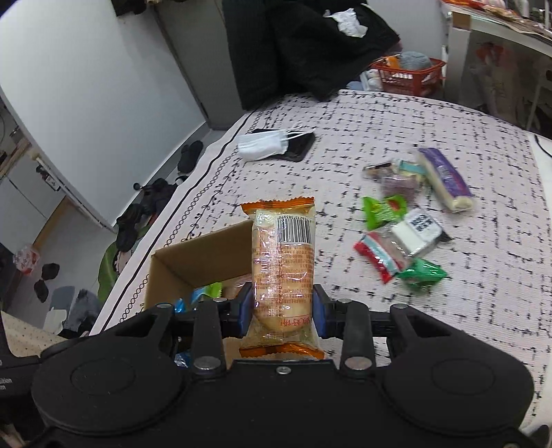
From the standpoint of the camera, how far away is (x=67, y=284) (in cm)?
117.9

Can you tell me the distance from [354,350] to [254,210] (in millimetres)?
106

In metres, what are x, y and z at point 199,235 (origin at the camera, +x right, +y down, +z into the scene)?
(-0.147, 0.013, 0.436)

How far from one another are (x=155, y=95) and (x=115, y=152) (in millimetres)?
413

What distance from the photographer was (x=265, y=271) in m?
0.14

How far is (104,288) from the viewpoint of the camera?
1055 mm

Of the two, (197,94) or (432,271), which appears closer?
(432,271)

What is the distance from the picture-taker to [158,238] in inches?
17.75

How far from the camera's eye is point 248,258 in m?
0.33

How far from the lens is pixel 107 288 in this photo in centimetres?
104.9

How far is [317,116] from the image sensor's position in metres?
0.53

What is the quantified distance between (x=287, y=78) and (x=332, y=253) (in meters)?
0.44

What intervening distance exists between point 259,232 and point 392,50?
80.9 cm

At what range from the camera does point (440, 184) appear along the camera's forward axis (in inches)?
12.01

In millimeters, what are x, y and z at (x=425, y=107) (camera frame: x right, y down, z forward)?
(303, -257, 445)

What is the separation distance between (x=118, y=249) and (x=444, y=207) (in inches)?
56.40

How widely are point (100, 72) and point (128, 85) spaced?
0.642 ft

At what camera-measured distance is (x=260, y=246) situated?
141 mm

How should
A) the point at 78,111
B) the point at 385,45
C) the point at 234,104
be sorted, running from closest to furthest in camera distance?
the point at 385,45, the point at 78,111, the point at 234,104

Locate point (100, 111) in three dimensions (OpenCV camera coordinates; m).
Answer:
(-0.943, -0.599, 0.981)

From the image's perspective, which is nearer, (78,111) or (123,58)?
(78,111)

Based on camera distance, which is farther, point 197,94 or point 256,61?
point 197,94

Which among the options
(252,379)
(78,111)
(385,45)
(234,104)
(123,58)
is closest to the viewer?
(252,379)
